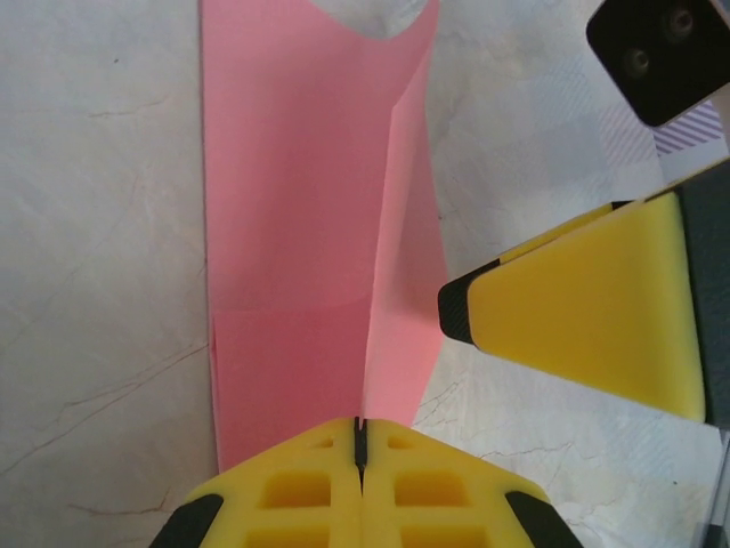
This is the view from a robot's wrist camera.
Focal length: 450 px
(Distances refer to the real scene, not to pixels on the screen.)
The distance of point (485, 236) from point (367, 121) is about 7.8 cm.
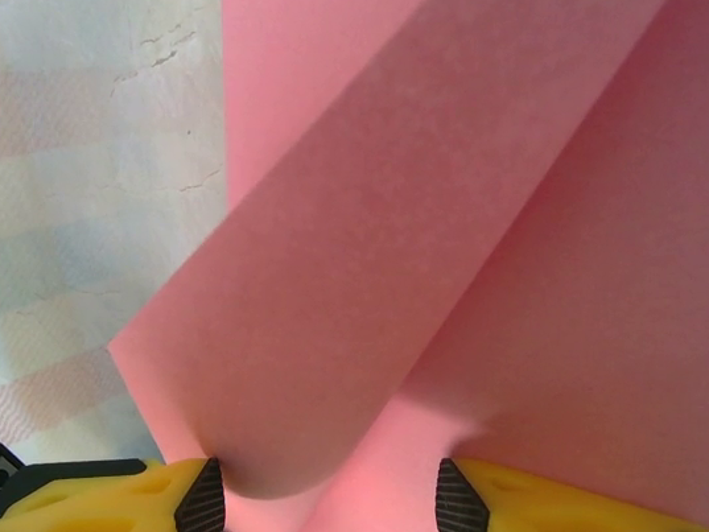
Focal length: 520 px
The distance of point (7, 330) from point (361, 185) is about 28.1 cm.
